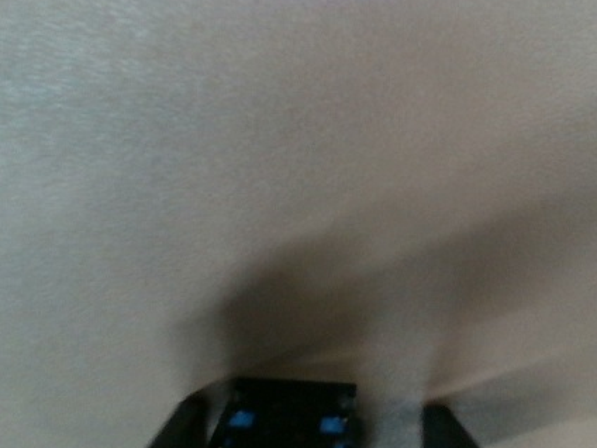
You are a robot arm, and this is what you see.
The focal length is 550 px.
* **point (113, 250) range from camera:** 13.1 centimetres
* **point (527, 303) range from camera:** 12.0 centimetres
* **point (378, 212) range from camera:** 11.6 centimetres
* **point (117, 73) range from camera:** 11.1 centimetres
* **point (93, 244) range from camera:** 13.1 centimetres
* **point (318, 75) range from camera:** 10.5 centimetres
